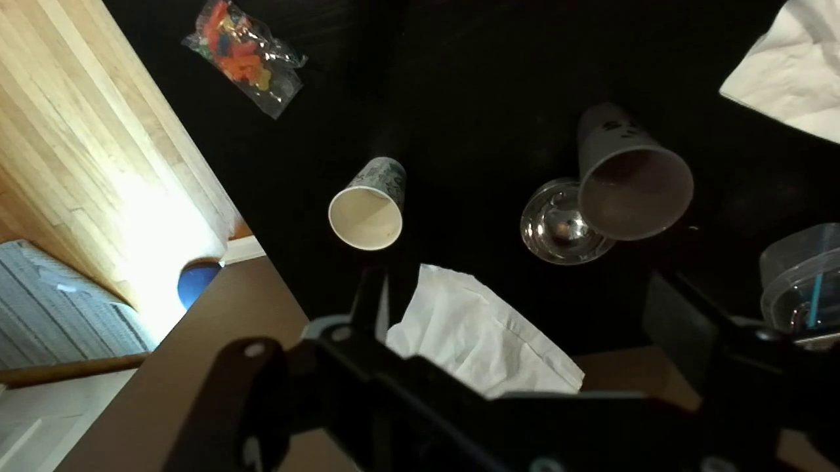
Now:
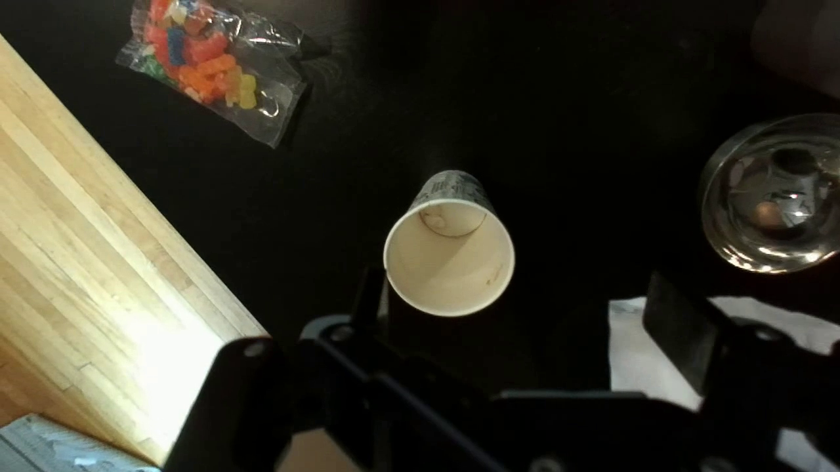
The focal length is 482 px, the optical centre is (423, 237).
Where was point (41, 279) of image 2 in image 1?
[45, 127]
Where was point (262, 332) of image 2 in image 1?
[238, 216]
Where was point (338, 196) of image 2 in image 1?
[312, 156]
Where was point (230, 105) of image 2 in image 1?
[251, 84]
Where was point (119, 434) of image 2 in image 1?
[99, 272]
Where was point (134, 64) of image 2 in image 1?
[192, 46]
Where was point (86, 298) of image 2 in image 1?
[86, 153]
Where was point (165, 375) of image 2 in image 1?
[147, 233]
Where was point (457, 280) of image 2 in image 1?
[373, 228]
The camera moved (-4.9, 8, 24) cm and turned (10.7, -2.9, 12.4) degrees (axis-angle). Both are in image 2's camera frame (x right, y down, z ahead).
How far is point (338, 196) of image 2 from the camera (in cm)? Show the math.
In image 1: (312, 156)
Lens distortion: small
Corrected for the turn = (312, 156) rotated by (-10.7, 2.9, -12.4) degrees = (333, 269)
Parallax in y = 269 − 196 = 73 px
Pixels from centre = 269 − 237 = 32 px
Depth = (focal length × move down − pixels from centre × move ahead) ÷ parallax = (482 × 8 − 32 × 24) ÷ 73 = (3856 − 768) ÷ 73 = 3088 ÷ 73 = 42.3 cm
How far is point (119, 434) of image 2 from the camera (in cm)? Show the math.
In image 1: (99, 272)
Lens distortion: small
Corrected for the turn = (99, 272) rotated by (-10.7, 2.9, -12.4) degrees = (145, 430)
Parallax in x = 145 − 119 = 26 px
Pixels from centre = 145 − 423 = -278 px
Depth = (focal length × move right − pixels from centre × move ahead) ÷ parallax = (482 × (-4.9) − (-278) × 24) ÷ 26 = (-2361.8 − (-6672)) ÷ 26 = 4310.2 ÷ 26 = 165.8 cm
